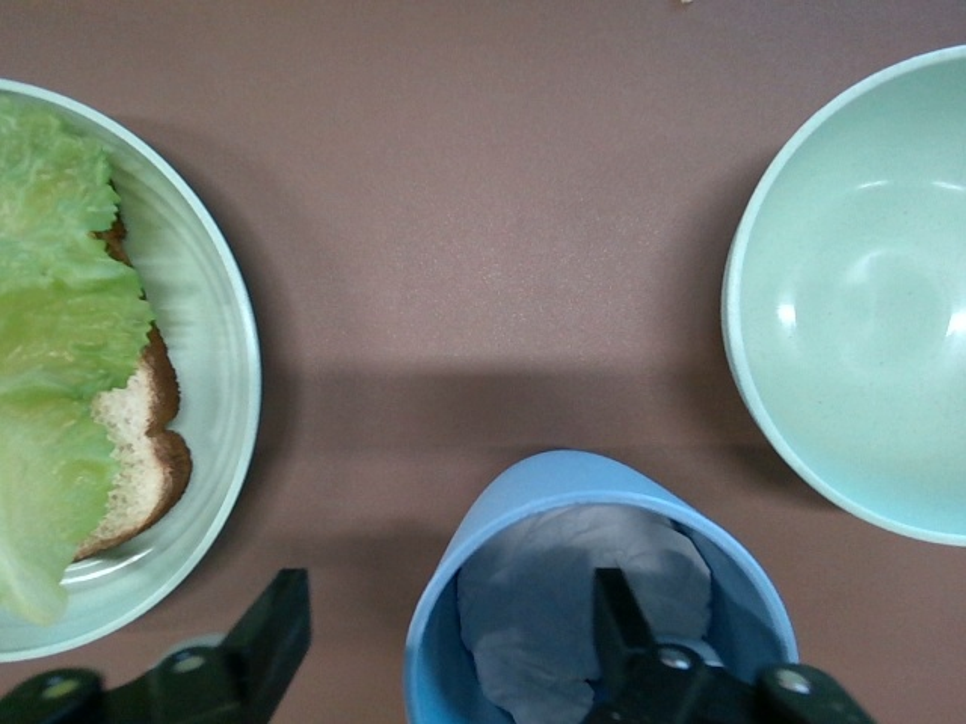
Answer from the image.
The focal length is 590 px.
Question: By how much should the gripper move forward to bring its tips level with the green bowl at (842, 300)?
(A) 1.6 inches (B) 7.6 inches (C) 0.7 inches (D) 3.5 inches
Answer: A

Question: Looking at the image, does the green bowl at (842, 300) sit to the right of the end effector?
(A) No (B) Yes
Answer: B

